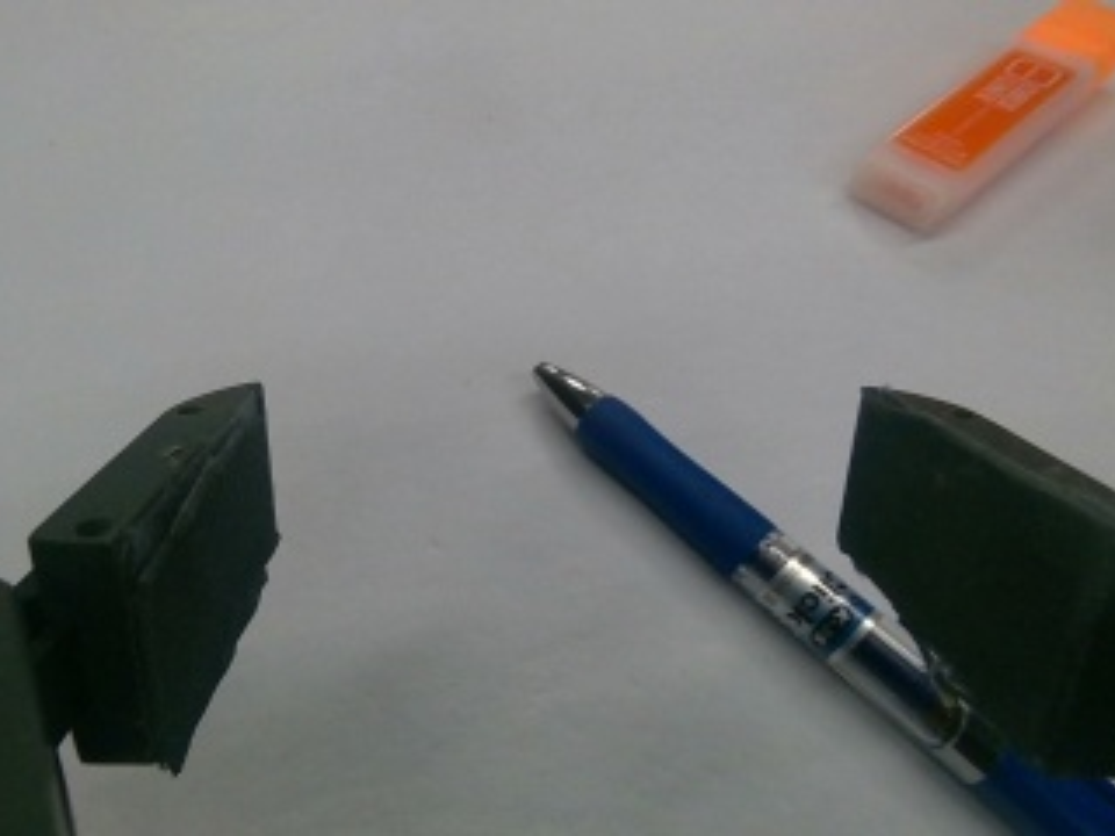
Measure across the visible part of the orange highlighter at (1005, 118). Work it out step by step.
Physical size ≈ 2.3 cm
Edge pixels: (973, 80), (1029, 146)
Size in pixels = √((1029 − 973)² + (146 − 80)²) = 87 px
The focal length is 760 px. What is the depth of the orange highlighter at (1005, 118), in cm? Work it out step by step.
Distance = focal length × physical size / size in pixels = 760 × 2.3 / 87 = 20.1 cm
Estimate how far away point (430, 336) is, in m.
0.17
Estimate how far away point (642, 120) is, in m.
0.22
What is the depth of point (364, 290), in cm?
17.8
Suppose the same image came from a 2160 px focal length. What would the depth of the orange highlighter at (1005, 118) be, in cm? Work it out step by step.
Distance = focal length × physical size / size in pixels = 2160 × 2.3 / 87 = 57.1 cm
